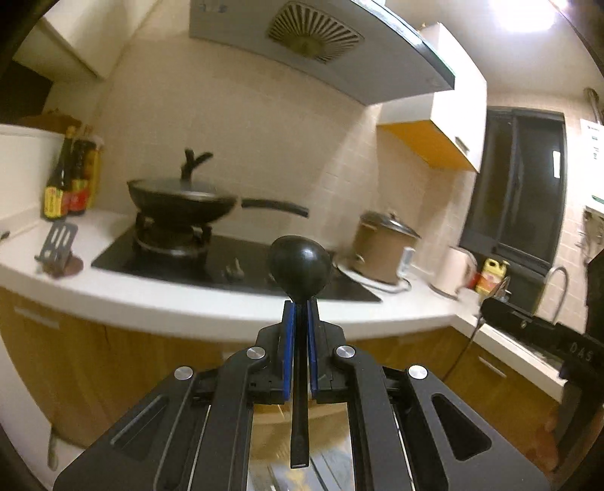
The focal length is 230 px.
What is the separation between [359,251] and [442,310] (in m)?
0.401

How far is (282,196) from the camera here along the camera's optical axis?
94.9 cm

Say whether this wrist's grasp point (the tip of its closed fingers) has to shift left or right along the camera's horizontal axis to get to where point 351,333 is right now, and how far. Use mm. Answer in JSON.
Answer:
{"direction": "right", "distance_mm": 111}

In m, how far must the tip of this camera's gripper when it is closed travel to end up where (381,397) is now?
0.079

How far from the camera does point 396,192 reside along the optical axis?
1196 mm

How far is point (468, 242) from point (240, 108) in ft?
5.026

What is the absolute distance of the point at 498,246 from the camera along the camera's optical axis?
106.6 centimetres

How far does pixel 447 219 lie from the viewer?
1.173 m

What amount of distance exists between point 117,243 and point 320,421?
0.548m

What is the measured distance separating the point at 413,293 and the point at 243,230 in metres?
0.735

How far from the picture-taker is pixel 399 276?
85.1 cm

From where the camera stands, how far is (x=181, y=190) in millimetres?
442

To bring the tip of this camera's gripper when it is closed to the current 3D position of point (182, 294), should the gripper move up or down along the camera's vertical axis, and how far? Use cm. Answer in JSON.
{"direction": "down", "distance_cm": 4.2}

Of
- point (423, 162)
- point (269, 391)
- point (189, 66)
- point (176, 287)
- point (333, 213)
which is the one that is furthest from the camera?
point (423, 162)

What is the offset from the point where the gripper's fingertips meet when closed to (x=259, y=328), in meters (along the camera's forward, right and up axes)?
(0.253, -0.074, -0.100)

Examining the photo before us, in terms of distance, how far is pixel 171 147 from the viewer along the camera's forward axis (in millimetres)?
704

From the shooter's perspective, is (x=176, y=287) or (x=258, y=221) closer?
(x=176, y=287)

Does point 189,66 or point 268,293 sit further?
point 189,66

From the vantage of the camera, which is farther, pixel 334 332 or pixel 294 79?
pixel 294 79

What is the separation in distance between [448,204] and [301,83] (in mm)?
1021

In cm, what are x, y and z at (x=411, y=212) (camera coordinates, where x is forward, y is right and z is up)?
(129.3, 66.8, 23.1)

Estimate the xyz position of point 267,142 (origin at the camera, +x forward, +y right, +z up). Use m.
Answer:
(0.849, -0.136, 0.428)

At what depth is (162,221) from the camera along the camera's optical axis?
0.493m

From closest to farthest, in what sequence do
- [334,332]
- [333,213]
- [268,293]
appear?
[334,332]
[268,293]
[333,213]

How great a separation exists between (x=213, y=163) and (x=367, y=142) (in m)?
0.723

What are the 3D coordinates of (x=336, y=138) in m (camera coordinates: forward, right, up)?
(0.955, 0.155, 0.506)

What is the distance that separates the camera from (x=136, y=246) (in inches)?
18.11
